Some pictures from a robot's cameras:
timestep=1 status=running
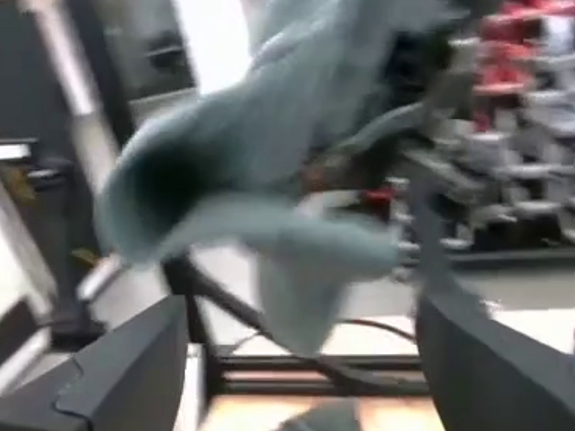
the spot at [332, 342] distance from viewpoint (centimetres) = 86.5
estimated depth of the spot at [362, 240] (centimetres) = 14.7
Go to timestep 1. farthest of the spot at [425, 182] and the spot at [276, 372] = spot at [276, 372]
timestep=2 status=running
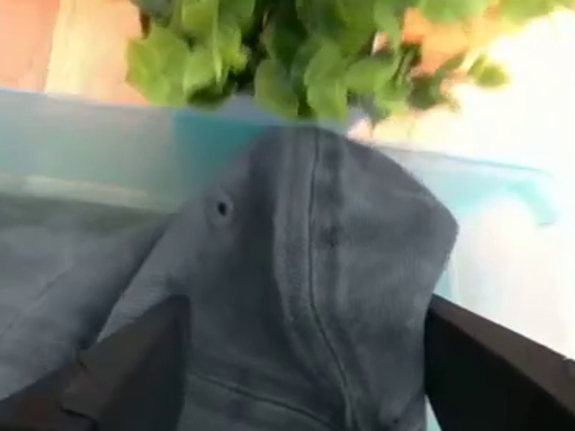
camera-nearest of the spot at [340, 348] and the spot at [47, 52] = spot at [340, 348]
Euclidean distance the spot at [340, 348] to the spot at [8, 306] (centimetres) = 9.4
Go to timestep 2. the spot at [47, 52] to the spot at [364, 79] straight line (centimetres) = 15.6
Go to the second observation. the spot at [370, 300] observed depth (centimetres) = 10.1
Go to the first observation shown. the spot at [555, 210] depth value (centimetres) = 225.0
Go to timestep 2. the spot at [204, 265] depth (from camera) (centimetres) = 11.3
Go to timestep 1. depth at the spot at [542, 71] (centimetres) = 205.6
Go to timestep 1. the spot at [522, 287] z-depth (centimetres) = 224.2
